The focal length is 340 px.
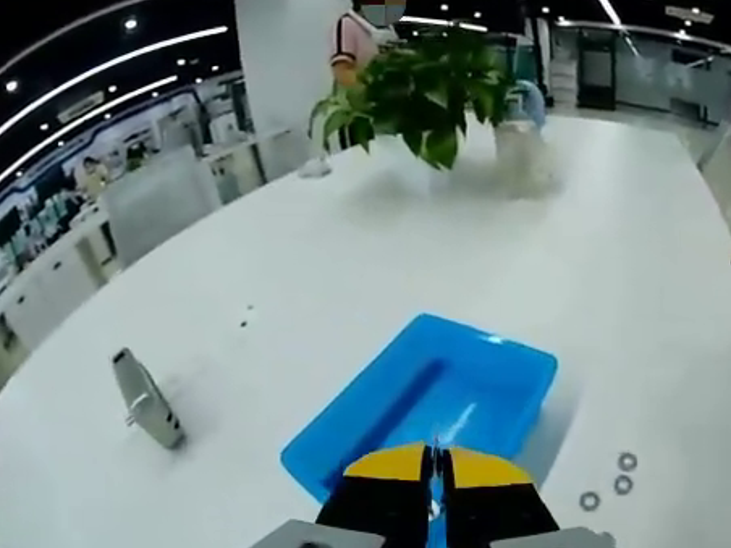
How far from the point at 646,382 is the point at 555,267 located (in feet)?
0.641

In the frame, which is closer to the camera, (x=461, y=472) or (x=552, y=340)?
(x=461, y=472)

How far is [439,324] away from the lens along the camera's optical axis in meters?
0.269

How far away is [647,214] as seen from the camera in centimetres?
42.9

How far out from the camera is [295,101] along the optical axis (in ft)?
9.666

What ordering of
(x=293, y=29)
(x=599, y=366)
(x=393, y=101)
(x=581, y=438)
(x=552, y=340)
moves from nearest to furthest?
(x=581, y=438) → (x=599, y=366) → (x=552, y=340) → (x=393, y=101) → (x=293, y=29)

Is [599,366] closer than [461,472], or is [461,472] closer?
[461,472]

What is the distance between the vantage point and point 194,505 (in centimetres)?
22.0

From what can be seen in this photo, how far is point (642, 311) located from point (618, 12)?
20.403ft

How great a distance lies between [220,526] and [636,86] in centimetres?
645.6

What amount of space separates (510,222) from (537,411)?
1.123 ft

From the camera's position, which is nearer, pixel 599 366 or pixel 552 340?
pixel 599 366

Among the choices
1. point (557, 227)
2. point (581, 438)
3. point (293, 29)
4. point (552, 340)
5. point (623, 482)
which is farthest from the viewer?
point (293, 29)

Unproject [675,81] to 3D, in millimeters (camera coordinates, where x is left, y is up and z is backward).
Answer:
(-4714, 3266, -3092)

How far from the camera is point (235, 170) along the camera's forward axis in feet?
11.343

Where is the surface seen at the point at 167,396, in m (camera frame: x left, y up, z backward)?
(0.243, -0.139, -0.339)

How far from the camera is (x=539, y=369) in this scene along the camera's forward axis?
213 millimetres

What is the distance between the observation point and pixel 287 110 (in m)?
3.037

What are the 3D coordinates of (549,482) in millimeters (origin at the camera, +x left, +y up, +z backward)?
(-119, -146, -178)

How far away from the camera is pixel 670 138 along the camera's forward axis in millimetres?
851

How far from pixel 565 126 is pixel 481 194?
2.671 ft

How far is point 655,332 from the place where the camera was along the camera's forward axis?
246mm

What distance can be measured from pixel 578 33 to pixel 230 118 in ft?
17.487
